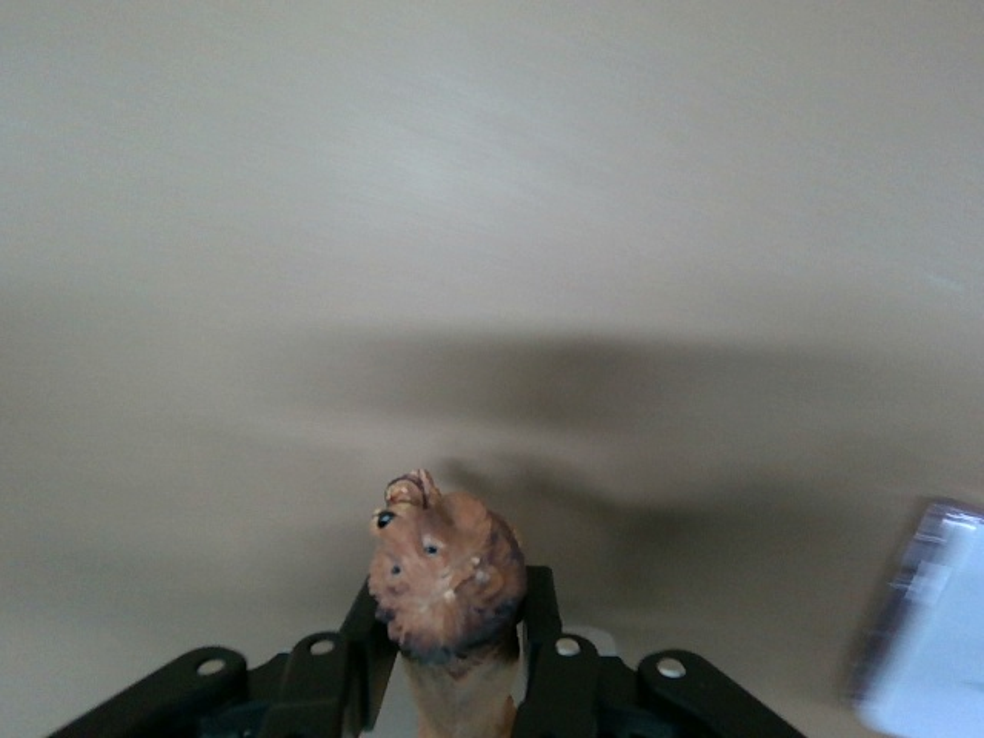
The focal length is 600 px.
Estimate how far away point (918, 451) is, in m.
0.209
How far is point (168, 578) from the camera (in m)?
0.230
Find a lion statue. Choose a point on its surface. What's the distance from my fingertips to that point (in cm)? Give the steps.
Where the fingertips would meet: pixel (459, 601), depth ≈ 16.4 cm
Lion statue: pixel (445, 575), depth ≈ 11.9 cm
Forward = object depth − fingertip depth = 11.9 − 16.4 = -4.5 cm
Right of the fingertips ≈ 0.0 cm
Down from the fingertips ≈ -2.2 cm
Distance = √(forward² + right² + down²) = √((-4.5)² + 0.0² + (-2.2)²) = 5.0 cm
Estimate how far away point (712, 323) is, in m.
0.203
